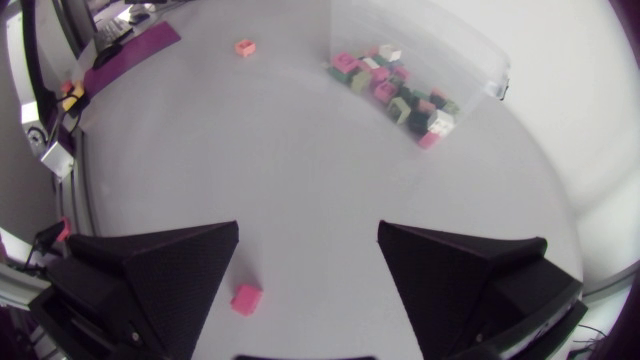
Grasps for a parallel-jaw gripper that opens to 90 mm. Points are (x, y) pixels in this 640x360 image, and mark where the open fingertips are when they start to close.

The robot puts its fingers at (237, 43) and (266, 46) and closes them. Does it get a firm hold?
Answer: No

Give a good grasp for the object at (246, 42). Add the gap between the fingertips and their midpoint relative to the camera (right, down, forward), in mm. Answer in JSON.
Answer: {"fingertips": [[231, 49], [260, 52]], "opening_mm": 73, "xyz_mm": [-141, -253, 428]}

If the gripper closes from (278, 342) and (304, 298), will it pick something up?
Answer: No

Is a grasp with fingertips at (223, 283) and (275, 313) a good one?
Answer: Yes

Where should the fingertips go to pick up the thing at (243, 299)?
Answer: [[231, 287], [267, 308]]

